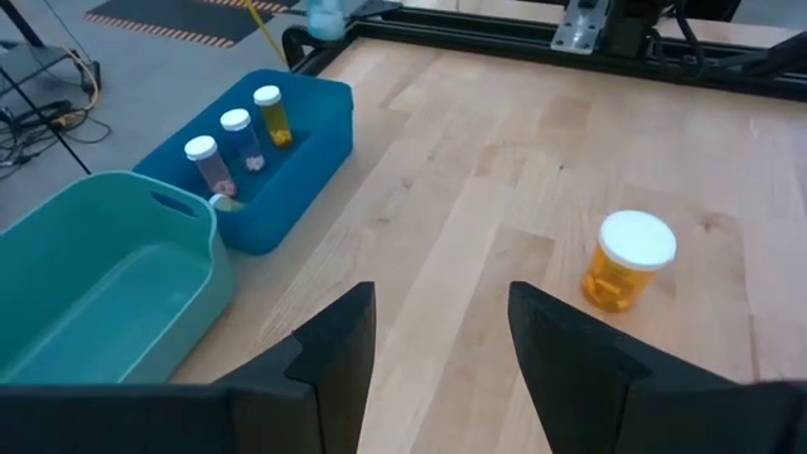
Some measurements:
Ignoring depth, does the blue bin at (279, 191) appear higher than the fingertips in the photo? Yes.
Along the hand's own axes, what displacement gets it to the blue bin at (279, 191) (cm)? 11.5 centimetres left, 2.8 centimetres down, 22.8 centimetres forward.
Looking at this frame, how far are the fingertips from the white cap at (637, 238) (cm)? 20.4 centimetres.
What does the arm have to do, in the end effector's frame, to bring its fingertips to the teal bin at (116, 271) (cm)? 26.0 centimetres left, 9.6 centimetres down, 21.7 centimetres forward.
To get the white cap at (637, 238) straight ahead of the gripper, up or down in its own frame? Down.
